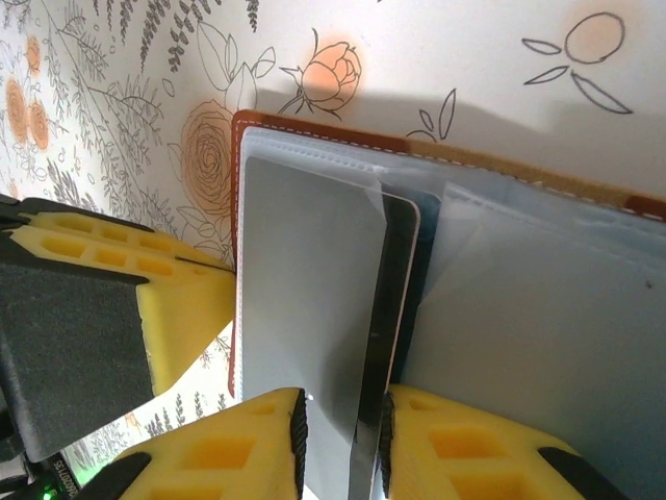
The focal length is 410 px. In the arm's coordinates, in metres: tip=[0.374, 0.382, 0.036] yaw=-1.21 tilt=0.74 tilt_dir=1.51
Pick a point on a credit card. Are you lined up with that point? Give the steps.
Credit card: pixel (393, 281)
Spot straight below the gripper: (358, 393)
Error right in the picture ≈ 0.009 m
Error up in the picture ≈ 0.029 m
Picture right, in the arm's axes = (cos(yaw), sin(yaw)) = (cos(-1.21), sin(-1.21)) = (0.353, -0.936)
Picture up, in the arm's axes = (-sin(yaw), cos(yaw)) = (0.936, 0.353)
Move = error right × picture right + error up × picture up = 0.009 × (0.353, -0.936) + 0.029 × (0.936, 0.353) = (0.030, 0.002) m
Goal = tip + move = (0.374, 0.382) + (0.030, 0.002) = (0.404, 0.384) m
Length of the move = √(0.030² + 0.002²) = 0.030 m
Lined up (within 0.02 m)? 0.030 ≥ 0.02, so no
